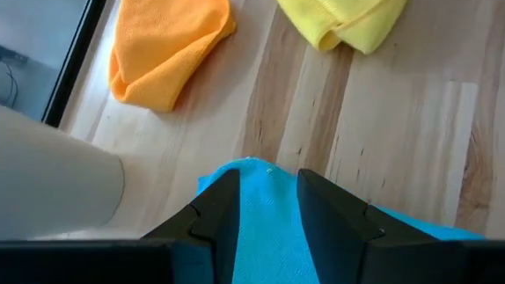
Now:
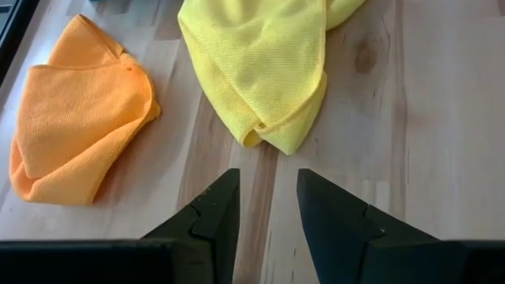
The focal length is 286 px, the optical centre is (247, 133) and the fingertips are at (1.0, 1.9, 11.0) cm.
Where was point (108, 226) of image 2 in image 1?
[185, 129]
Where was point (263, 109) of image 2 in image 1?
[341, 9]
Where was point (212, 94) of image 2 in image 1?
[288, 4]
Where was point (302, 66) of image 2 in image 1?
out of view
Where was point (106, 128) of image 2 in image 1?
[188, 39]
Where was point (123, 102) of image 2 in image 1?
[202, 17]
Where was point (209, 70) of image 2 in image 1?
out of view
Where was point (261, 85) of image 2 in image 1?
out of view
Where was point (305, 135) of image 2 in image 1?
[386, 33]
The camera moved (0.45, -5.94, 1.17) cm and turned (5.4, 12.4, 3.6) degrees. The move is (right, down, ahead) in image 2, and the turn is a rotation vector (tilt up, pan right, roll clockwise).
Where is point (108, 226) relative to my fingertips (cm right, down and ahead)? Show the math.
Match in image 1: (185, 129)
Lens distortion: small
With the camera's turn undone = (185, 129) rotated by (-5.4, -12.4, -3.6) degrees = (116, 163)
Disparity in y = 163 - 226 = -63 px
Pixels from centre = 163 - 133 = 30 px
Depth = (focal length × move down - pixels from centre × move ahead) / disparity = (286 × (-5.94) - 30 × 1.17) / (-63) = (-1698.84 - 35.1) / (-63) = -1733.94 / (-63) = 27.5 cm
Right of the camera ≈ -13.5 cm
Down from the camera ≈ 9.1 cm
Offset = (right, down, depth) - fingertips = (-13.5, 9.1, 27.5) - (1.0, 1.9, 11.0) = (-14.5, 7.2, 16.5) cm
Between the fingers? no
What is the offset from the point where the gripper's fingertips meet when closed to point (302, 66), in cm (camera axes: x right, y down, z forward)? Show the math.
Match in image 1: out of view, so can't triangulate
Estimated depth ≈ 22.4 cm
Right of the camera = (x - centre x) × depth / focal length = (302 - 247) × 22.4 / 286 = 4.3 cm
Down from the camera = (y - centre y) × depth / focal length = (66 - 133) × 22.4 / 286 = -5.2 cm
Offset = (right, down, depth) - fingertips = (4.3, -5.2, 22.4) - (1.0, 1.9, 11.0) = (3.3, -7.1, 11.4) cm
Between the fingers? no
